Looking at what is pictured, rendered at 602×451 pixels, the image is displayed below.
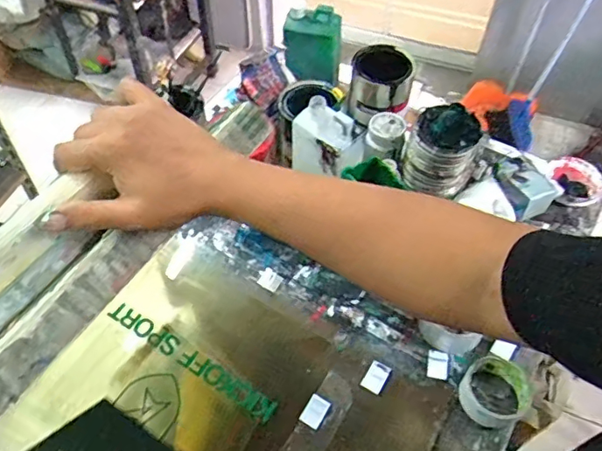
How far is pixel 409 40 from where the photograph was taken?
2.444m

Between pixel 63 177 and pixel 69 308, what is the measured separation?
4.05 inches

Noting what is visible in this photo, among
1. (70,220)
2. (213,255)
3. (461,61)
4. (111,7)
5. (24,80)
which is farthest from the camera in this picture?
(461,61)

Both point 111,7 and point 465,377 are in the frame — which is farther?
point 111,7

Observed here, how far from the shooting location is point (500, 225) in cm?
41.7

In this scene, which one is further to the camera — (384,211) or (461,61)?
(461,61)

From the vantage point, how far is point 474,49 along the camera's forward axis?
2.535 metres

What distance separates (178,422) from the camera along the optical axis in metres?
0.717

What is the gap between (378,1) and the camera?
2.310 metres

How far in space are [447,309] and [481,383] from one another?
1.325 feet

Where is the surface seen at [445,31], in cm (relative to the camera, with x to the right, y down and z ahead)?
(64.0, -85.9, 241.6)

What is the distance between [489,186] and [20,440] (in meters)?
0.839

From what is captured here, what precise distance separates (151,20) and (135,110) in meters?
1.748

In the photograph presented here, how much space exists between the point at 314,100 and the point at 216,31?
5.959 feet

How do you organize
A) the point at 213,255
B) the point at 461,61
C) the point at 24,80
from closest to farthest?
the point at 213,255, the point at 24,80, the point at 461,61

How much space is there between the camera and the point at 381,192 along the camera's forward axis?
416 millimetres

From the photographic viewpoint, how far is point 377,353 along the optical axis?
2.587 ft

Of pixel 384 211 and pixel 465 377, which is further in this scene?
pixel 465 377

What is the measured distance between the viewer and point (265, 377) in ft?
2.508

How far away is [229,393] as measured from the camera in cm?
74.7

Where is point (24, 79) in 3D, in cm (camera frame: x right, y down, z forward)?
(-121.2, -64.2, 229.8)

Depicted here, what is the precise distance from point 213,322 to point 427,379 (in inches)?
12.63

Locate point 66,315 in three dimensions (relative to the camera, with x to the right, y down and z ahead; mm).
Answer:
(-170, 65, 383)
